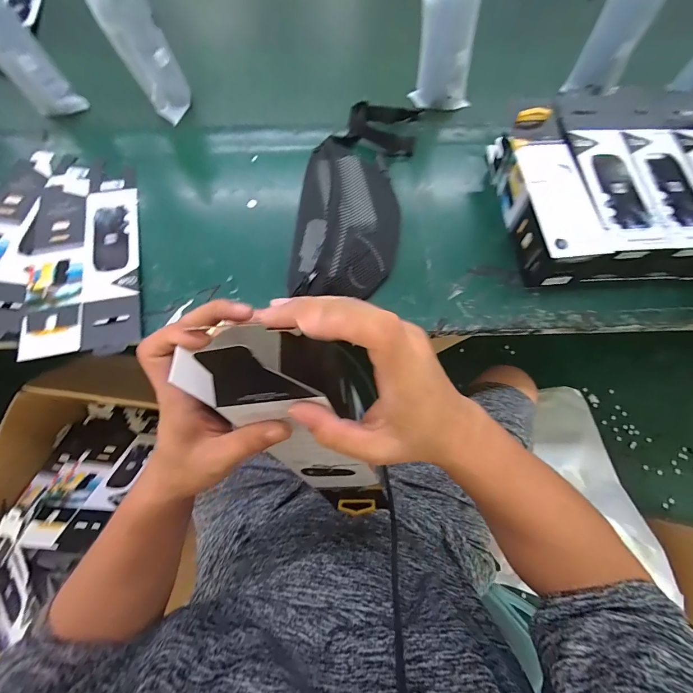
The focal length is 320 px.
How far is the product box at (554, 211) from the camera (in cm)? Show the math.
Edge pixels: (517, 138), (567, 284)
Actual span ≈ 22.1 cm
Span in the image = √((567 − 517)² + (284 − 138)²) = 154 px
Depth = focal length × actual span ÷ span in the image = 320 × 22.1 ÷ 154 = 45.9 cm
